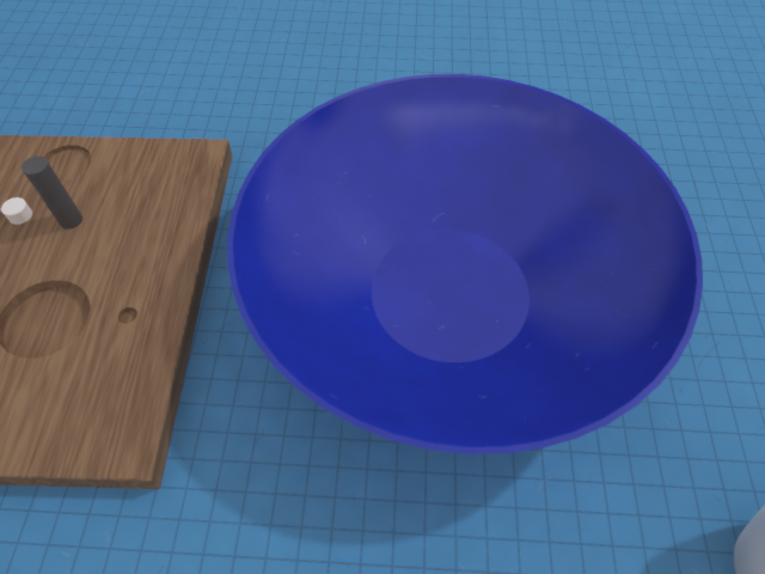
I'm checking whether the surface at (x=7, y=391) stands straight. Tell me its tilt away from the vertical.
90 deg
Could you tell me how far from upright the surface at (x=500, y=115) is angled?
40 deg
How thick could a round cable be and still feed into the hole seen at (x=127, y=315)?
0.3 inches
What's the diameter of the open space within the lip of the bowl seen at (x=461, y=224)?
7.1 inches
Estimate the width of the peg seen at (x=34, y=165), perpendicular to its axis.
0.4 inches
